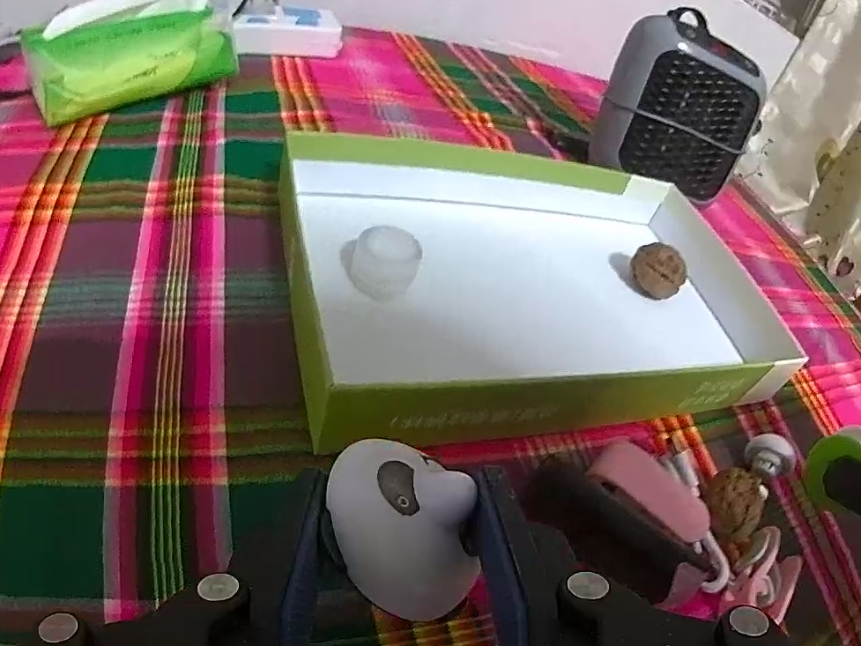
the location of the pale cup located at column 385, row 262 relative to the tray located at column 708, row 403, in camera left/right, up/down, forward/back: 14 cm left, 6 cm up and 1 cm back
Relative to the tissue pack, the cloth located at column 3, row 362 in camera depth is closer.
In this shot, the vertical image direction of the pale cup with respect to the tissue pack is down.
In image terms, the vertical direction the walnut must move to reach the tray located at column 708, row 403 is down.
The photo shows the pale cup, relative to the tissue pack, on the right.
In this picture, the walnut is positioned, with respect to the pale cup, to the right.
